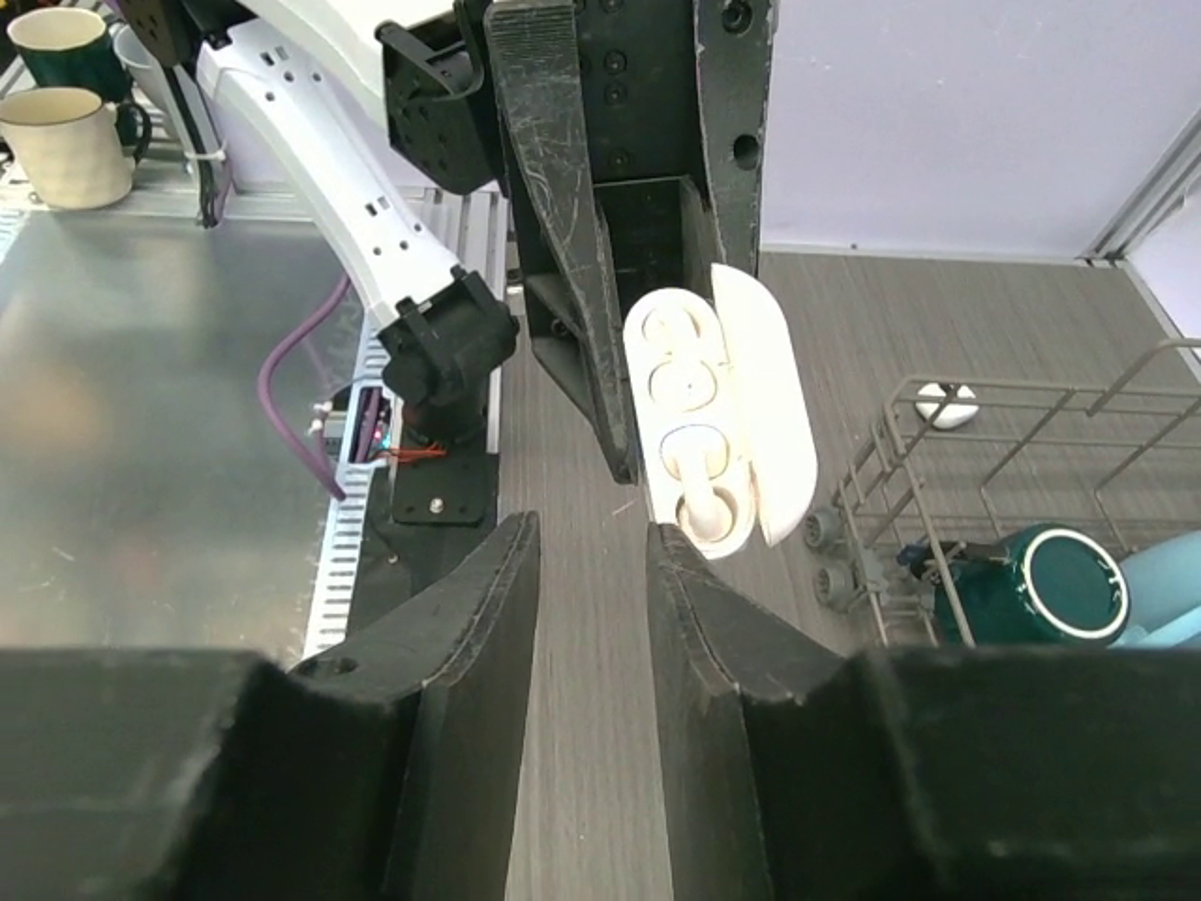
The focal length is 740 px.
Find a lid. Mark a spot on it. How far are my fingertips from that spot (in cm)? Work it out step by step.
Where the fingertips would meet: pixel (589, 538), depth: about 14.9 cm
Lid: pixel (774, 417), depth: about 16.7 cm
Forward = object depth - fingertip depth = 16.7 - 14.9 = 1.8 cm
Right of the fingertips: about 4.2 cm
Down from the fingertips: about -2.5 cm
Total distance = sqrt(forward^2 + right^2 + down^2) = sqrt(1.8^2 + 4.2^2 + (-2.5)^2) = 5.2 cm
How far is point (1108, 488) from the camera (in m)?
0.641
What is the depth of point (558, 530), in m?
0.570
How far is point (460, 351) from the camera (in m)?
0.494
